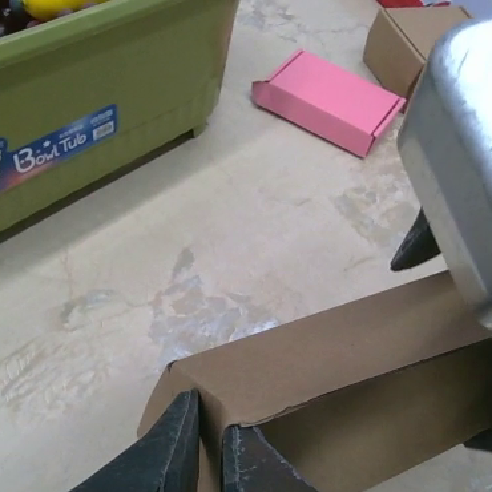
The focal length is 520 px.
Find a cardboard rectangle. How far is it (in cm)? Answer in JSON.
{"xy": [358, 359], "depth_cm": 15.8}
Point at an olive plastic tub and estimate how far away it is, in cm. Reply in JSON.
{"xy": [124, 73], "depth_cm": 35.8}
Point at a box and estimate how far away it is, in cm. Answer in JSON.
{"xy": [406, 33], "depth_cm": 54.4}
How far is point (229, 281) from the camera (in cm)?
42.1
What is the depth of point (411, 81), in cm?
54.0
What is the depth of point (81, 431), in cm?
34.1
